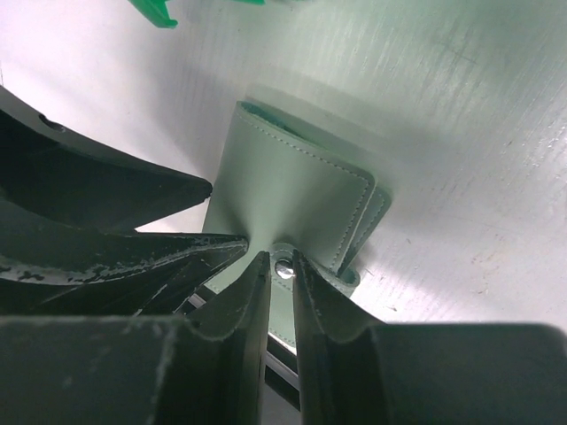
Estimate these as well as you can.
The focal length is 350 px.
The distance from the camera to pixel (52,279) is 9.2 centimetres.
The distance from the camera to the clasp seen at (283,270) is 17.0 centimetres.
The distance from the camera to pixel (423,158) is 13.5 centimetres.
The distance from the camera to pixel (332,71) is 14.1 centimetres.
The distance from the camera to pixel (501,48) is 11.1 centimetres.
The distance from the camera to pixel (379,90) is 13.5 centimetres.
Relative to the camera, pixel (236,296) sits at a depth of 9.3 centimetres.
